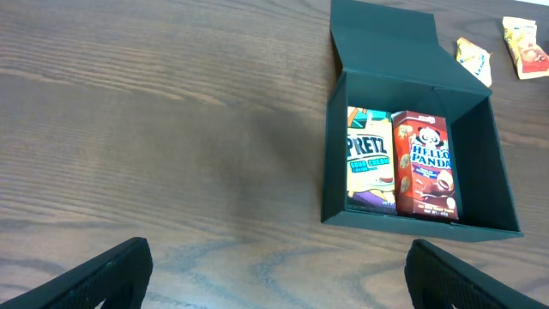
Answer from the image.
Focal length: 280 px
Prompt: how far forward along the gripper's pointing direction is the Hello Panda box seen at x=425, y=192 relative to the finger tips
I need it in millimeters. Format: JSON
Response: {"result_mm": 206}

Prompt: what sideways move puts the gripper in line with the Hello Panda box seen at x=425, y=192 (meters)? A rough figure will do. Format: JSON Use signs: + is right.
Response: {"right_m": 0.18}

